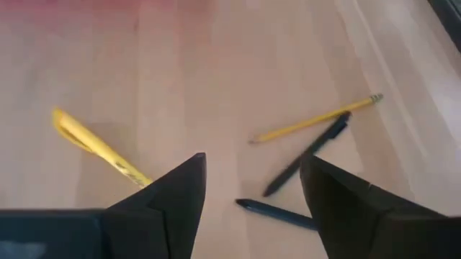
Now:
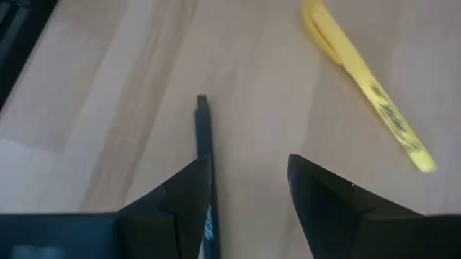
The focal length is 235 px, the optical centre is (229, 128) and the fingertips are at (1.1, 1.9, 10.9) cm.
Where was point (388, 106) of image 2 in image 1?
[130, 173]
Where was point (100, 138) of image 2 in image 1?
out of view
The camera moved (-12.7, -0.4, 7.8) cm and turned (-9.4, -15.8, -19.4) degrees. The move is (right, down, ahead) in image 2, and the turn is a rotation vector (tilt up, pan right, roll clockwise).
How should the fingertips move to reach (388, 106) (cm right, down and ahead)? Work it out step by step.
In image 1: (130, 173)
Lens distortion: small
Without the rotation = (130, 173) rotated by (9.4, 15.8, 19.4) degrees = (197, 111)
Shift in x = 197 - 388 = -191 px
Pixels from centre = 197 - 229 = -32 px
Depth = (focal length · move right - pixels from centre · move ahead) / shift = (235 · (-12.7) - (-32) · 7.8) / (-191) = (-2984.5 - (-249.6)) / (-191) = -2734.9 / (-191) = 14.3 cm
Right of the camera = (x - centre x) · depth / focal length = (388 - 229) · 14.3 / 235 = 9.7 cm
Down from the camera = (y - centre y) · depth / focal length = (106 - 128) · 14.3 / 235 = -1.3 cm
Offset = (right, down, depth) - fingertips = (9.7, -1.3, 14.3) - (1.1, 1.9, 10.9) = (8.6, -3.2, 3.4) cm
Would the fingertips close on that exact spot? no
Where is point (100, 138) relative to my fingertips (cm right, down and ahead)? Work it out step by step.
In image 1: out of view, so can't triangulate
Estimated depth ≈ 13.6 cm
Right of the camera = (x - centre x) · depth / focal length = (100 - 229) · 13.6 / 235 = -7.5 cm
Down from the camera = (y - centre y) · depth / focal length = (138 - 128) · 13.6 / 235 = 0.6 cm
Offset = (right, down, depth) - fingertips = (-7.5, 0.6, 13.6) - (1.1, 1.9, 10.9) = (-8.6, -1.3, 2.7) cm
Would the fingertips close on that exact spot? no
